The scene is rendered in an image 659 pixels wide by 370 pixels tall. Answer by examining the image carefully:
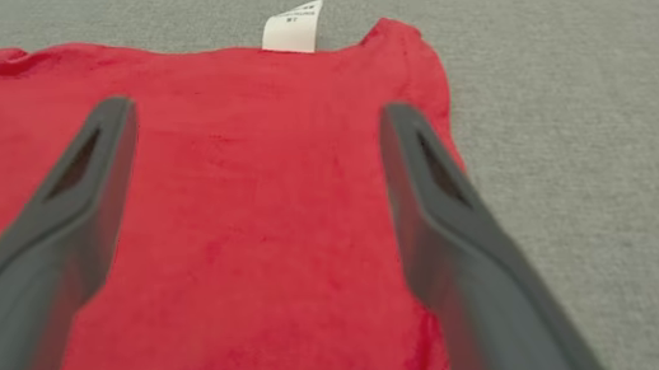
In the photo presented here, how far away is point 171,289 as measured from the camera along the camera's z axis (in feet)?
0.649

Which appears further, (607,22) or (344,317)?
(607,22)

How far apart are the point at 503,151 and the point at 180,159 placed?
125 millimetres

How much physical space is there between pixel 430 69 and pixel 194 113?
0.335 feet

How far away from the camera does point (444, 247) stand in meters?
0.085

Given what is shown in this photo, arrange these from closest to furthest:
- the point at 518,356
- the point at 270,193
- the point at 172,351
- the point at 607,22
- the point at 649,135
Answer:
the point at 518,356 → the point at 172,351 → the point at 270,193 → the point at 649,135 → the point at 607,22

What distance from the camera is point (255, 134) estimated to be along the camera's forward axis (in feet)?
0.812

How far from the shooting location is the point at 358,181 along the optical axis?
227 mm

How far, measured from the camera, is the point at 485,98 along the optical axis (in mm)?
273

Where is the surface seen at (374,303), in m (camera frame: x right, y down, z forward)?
(0.013, 0.034, 0.193)

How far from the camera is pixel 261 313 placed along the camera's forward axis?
192mm

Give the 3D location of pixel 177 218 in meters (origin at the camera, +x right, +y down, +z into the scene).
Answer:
(-0.053, 0.011, 0.219)

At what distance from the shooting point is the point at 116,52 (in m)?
0.284

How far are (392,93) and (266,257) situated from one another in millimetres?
90

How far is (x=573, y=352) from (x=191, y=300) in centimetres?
14.2

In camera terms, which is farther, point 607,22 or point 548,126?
point 607,22

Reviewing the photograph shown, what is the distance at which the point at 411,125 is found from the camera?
103mm

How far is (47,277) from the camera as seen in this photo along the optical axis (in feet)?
0.234

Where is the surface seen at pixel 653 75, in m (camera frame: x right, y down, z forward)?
(0.143, -0.049, 0.285)

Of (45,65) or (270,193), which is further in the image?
(45,65)

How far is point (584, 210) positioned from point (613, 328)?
0.150ft

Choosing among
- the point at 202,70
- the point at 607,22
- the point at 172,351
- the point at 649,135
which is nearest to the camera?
the point at 172,351
